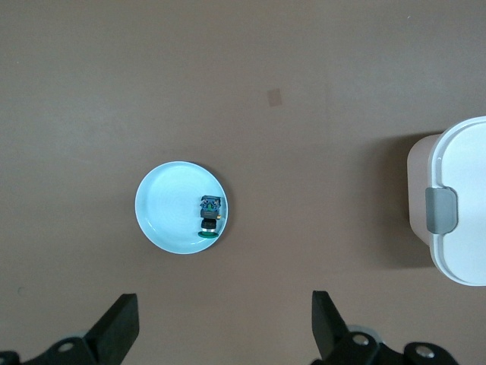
fingertip aim correction toward the light blue plate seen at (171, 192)	left 0.138 metres, then up 0.013 metres
fingertip advance needed to reach the light blue plate	0.424 metres
